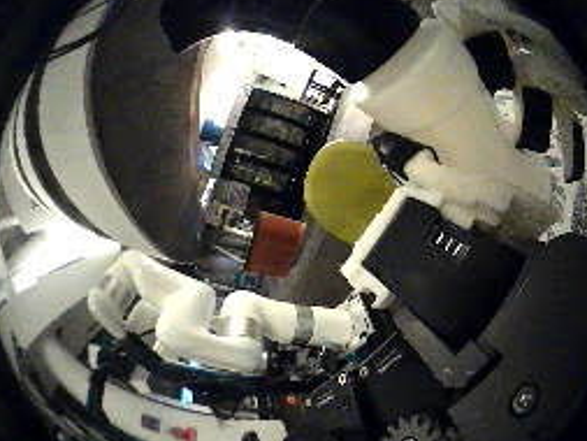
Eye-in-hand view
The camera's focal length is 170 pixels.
- depth reading for point (277,172): 3.60 metres
- lens-to-point (240,114) distance: 3.04 metres
- point (300,344) camera depth: 0.34 metres
- point (339,193) camera depth: 0.76 metres
- line length point (300,344) to point (339,193): 0.61 metres
- point (163,305) distance from viewpoint: 0.26 metres
- distance from point (163,305) to point (374,182): 0.80 metres
- measured depth of point (274,161): 3.50 metres
